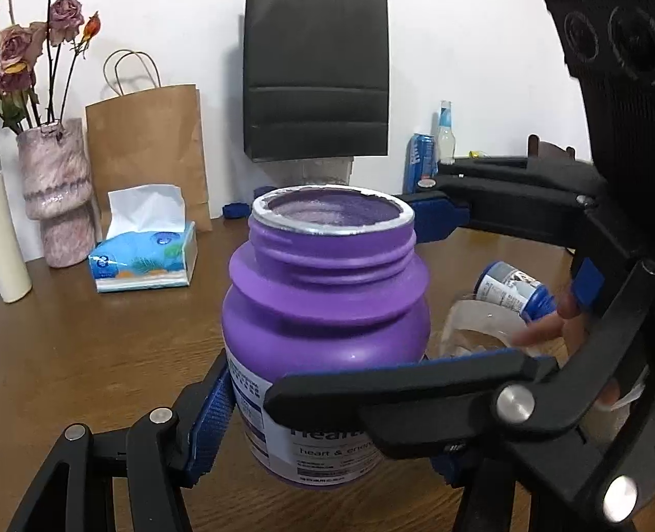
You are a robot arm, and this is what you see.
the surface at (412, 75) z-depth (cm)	66
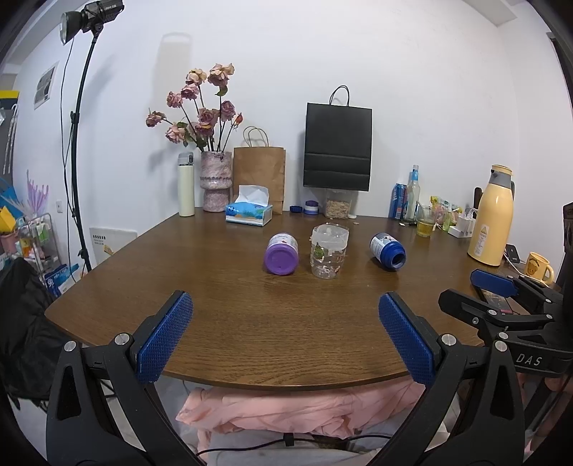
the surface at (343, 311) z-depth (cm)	32
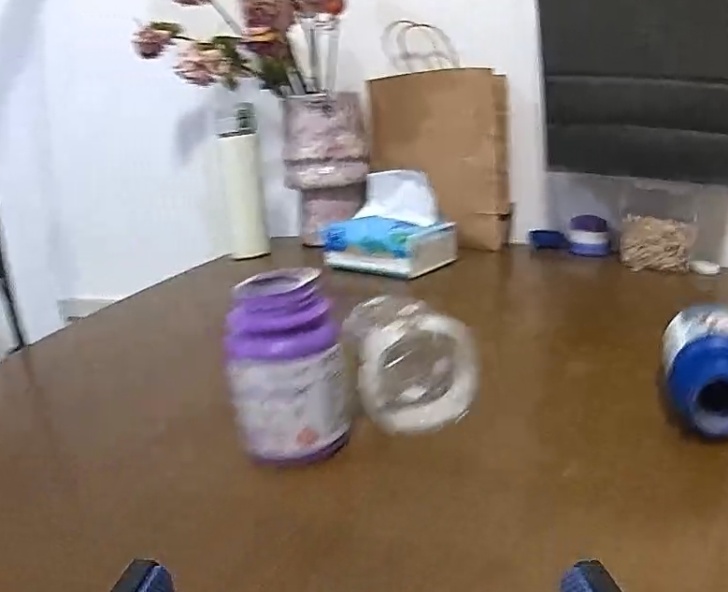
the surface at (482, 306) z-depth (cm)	57
